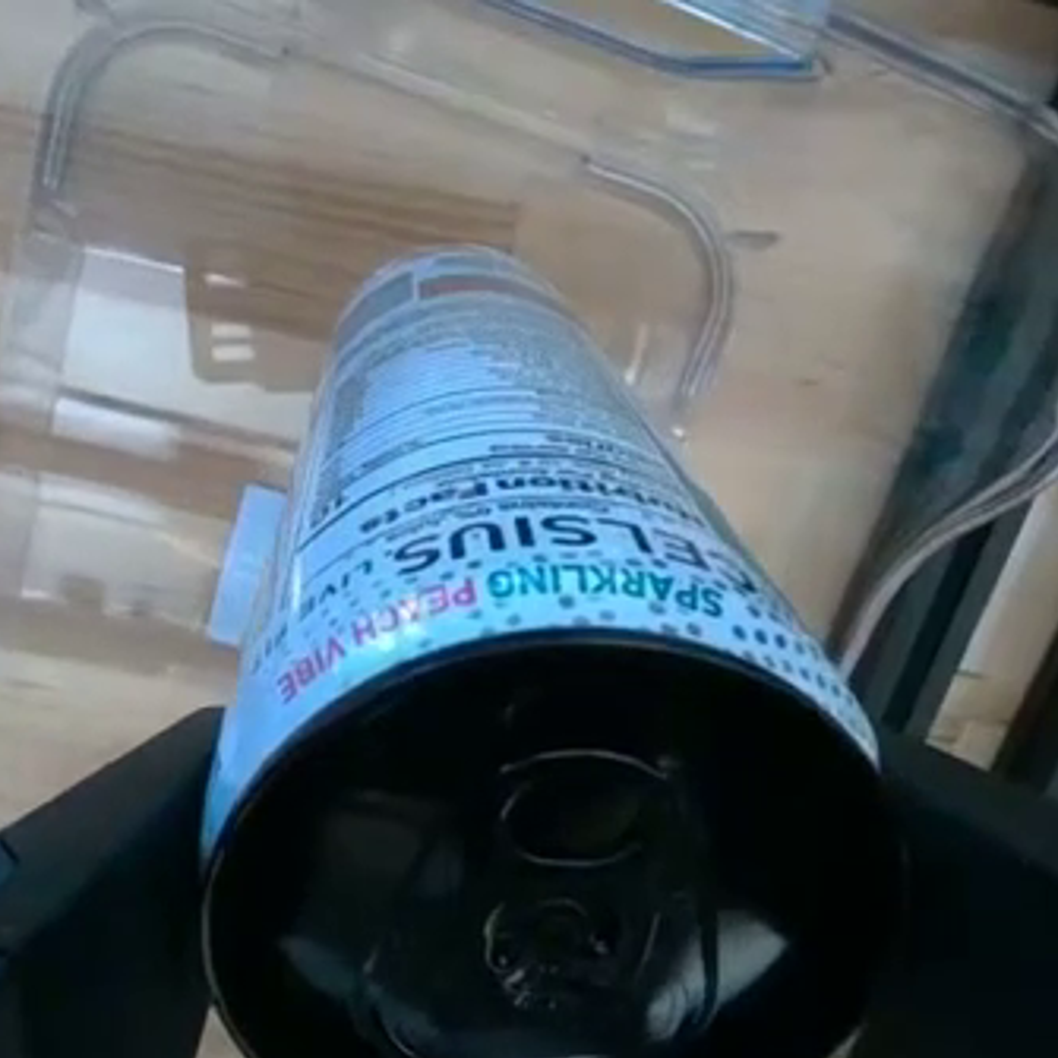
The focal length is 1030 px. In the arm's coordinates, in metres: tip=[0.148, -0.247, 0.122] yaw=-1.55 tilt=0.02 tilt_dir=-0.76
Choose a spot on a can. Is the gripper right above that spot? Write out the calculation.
Can: pixel (551, 841)
Spot straight below the gripper: (530, 741)
Offset right in the picture ≈ -0.002 m
Offset up in the picture ≈ 0.006 m (measured parallel to the ground, though from here the point appears below the landing spot)
Picture right, in the arm's axes = (cos(yaw), sin(yaw)) = (cos(-1.55), sin(-1.55)) = (0.021, -1.000)
Picture up, in the arm's axes = (-sin(yaw), cos(yaw)) = (1.000, 0.021)
Move = offset right × picture right + offset up × picture up = -0.002 × (0.021, -1.000) + 0.006 × (1.000, 0.021) = (0.006, 0.002) m
Goal = tip + move = (0.148, -0.247) + (0.006, 0.002) = (0.154, -0.245) m
Length of the move = √(0.006² + 0.002²) = 0.006 m
Lined up (within 0.02 m)? 0.006 < 0.02, so yes
